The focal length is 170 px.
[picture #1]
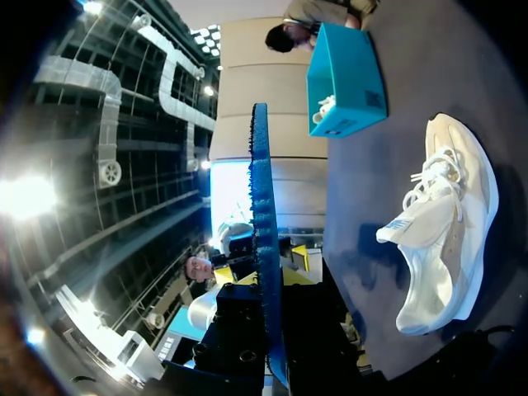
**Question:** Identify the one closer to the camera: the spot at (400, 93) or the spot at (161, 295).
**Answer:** It looks like the spot at (400, 93) is nearer.

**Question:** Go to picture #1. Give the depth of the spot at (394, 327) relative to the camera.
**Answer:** About 0.8ft.

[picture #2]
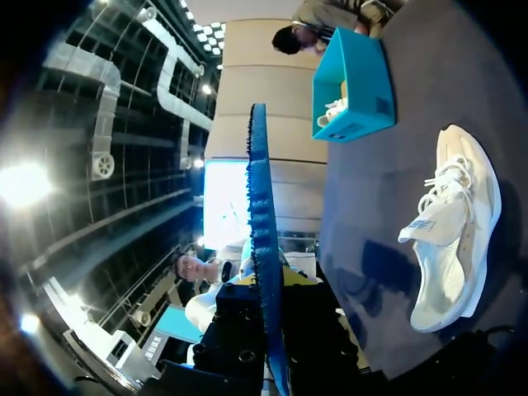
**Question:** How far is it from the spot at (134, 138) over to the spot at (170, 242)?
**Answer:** roughly 13.9ft

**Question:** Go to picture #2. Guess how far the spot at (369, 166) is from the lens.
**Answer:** Its depth is about 1.6ft.

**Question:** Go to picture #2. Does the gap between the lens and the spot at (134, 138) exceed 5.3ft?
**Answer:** Yes

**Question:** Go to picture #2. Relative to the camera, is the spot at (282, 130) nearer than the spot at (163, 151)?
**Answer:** Yes

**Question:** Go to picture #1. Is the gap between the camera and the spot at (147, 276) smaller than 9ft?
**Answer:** No

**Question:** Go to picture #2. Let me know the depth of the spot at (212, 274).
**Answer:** Somewhere near 3.3ft.

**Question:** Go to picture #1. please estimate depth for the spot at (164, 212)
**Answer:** It's roughly 18.0ft from the lens.

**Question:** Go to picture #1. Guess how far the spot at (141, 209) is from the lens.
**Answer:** Estimated at 14.8ft.

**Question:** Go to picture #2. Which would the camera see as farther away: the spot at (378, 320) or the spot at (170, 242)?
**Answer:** The spot at (170, 242) lies farther out.

